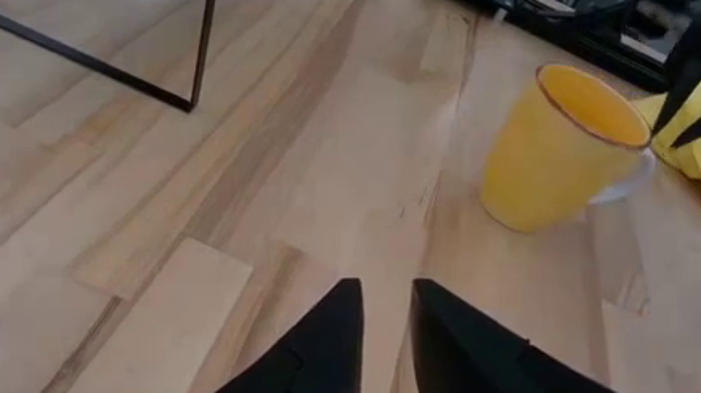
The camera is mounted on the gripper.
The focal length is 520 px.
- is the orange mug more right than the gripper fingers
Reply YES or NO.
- YES
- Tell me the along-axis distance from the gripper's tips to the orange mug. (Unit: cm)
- Approximately 22.5 centimeters
